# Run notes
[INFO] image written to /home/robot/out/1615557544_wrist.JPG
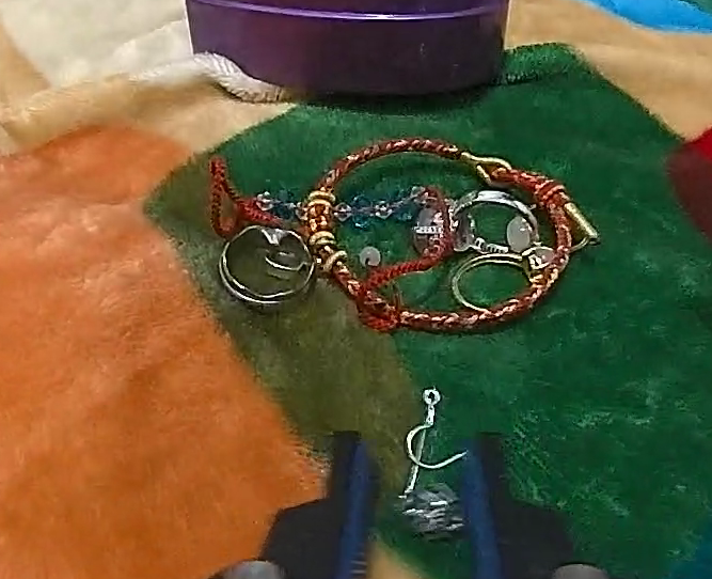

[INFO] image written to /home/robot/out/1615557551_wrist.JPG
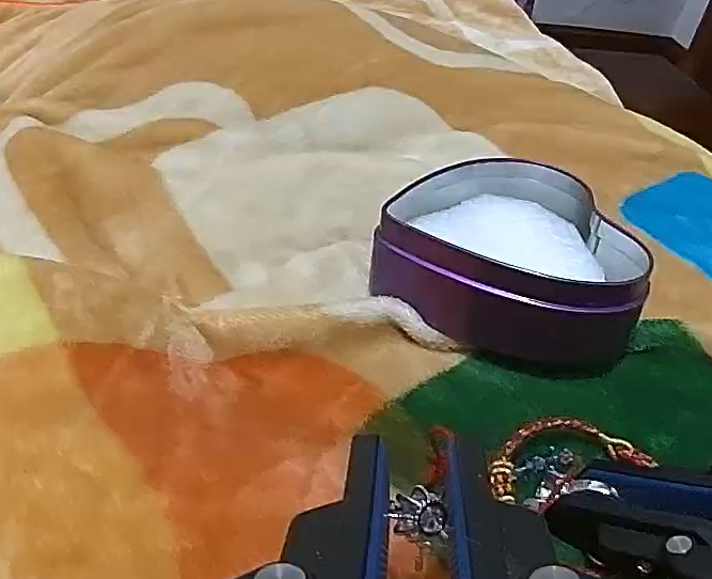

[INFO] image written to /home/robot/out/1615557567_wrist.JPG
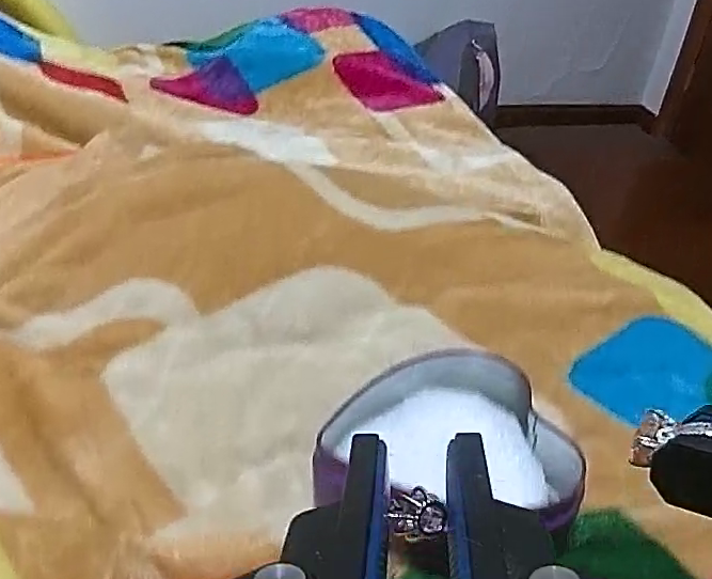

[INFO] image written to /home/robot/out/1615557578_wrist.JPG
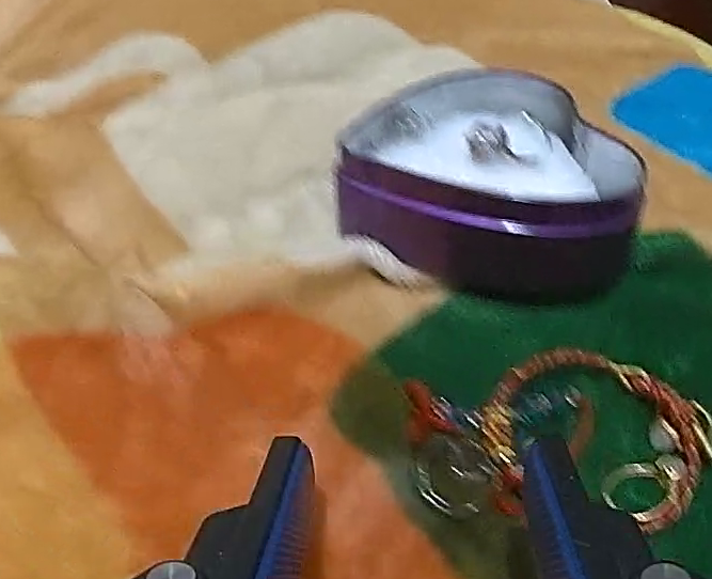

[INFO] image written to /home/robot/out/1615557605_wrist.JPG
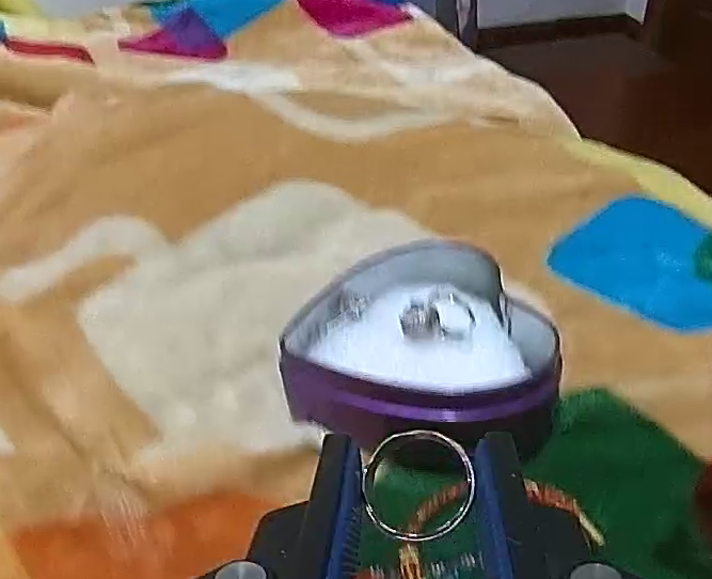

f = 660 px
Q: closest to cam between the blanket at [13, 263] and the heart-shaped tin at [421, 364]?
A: Looks like the heart-shaped tin.
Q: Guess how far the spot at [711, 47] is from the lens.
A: Maybe 1.741 m.
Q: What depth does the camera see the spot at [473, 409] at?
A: I'd estimate 0.206 m.
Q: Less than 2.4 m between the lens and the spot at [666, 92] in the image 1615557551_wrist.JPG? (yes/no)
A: Yes
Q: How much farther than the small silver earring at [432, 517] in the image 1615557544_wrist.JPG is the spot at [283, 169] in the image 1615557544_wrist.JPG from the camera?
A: The spot at [283, 169] in the image 1615557544_wrist.JPG is farther by 0.059 m.
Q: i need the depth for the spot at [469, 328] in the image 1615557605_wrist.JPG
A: Its depth is about 0.251 m.
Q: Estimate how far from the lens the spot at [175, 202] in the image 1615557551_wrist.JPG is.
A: Estimated at 0.258 m.
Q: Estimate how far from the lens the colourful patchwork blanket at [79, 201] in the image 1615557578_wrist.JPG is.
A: That's 0.226 m.
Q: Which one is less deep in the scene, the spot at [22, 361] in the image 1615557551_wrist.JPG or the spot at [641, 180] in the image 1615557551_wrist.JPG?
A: The spot at [22, 361] in the image 1615557551_wrist.JPG, it seems.
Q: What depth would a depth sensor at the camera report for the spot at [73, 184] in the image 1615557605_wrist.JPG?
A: It's roughly 0.330 m from the lens.
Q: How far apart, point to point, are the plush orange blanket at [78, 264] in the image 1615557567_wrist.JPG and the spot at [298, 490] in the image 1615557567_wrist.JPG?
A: Roughly 0.169 m.
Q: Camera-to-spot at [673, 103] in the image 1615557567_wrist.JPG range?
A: Maybe 1.987 m.
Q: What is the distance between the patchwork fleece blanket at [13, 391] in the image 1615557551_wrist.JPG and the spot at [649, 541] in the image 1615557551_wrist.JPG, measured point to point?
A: I'd say 0.169 m.
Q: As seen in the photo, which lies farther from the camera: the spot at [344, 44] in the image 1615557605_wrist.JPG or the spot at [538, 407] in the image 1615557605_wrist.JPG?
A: It would be the spot at [344, 44] in the image 1615557605_wrist.JPG.
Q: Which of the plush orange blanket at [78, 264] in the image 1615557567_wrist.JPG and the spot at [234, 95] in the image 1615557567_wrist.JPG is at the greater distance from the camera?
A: The spot at [234, 95] in the image 1615557567_wrist.JPG, it's more distant.
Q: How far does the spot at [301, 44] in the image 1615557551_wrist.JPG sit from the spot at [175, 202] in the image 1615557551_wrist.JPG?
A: About 0.138 m.
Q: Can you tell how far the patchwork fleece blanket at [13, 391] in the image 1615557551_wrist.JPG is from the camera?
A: I'd estimate 0.151 m.
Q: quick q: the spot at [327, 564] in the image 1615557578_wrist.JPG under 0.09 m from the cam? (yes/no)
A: No
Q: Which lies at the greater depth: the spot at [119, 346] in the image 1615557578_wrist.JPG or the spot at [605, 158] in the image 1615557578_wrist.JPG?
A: That's the spot at [605, 158] in the image 1615557578_wrist.JPG.
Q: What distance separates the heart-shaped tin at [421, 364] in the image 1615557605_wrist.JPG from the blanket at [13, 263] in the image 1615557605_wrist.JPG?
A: It comes to 0.213 m.
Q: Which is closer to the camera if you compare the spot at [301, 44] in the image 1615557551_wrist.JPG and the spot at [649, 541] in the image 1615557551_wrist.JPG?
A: The spot at [649, 541] in the image 1615557551_wrist.JPG is closer.
